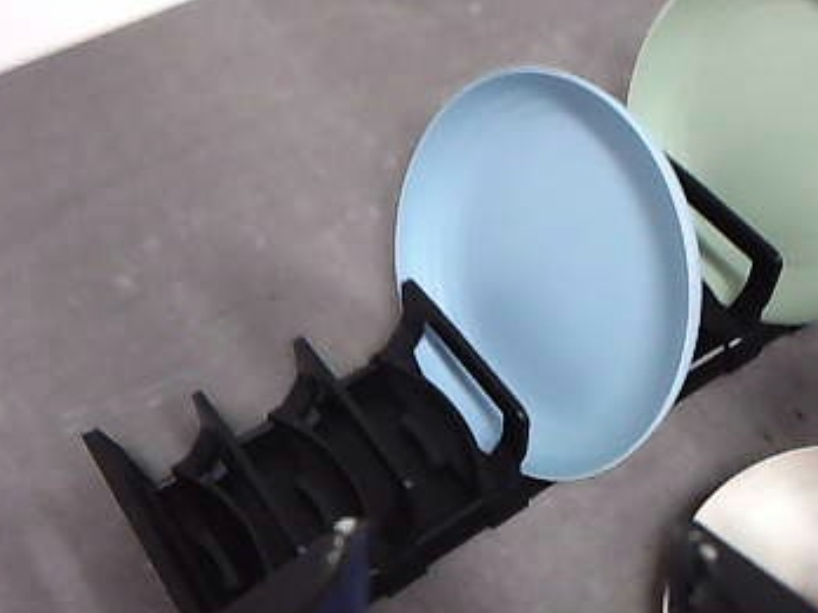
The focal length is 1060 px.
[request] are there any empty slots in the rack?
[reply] yes, there are
[request] I want to know the distance between the gripper fingertips and the blue plate at <548, 273>. I need it in cm. Just the number.
[reply] 41.4
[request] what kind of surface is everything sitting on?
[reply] it's a plain greyish surface with a few faint marks on it.
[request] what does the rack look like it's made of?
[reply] it looks like it's made of black plastic.
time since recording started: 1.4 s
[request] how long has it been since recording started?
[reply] 1.4 s
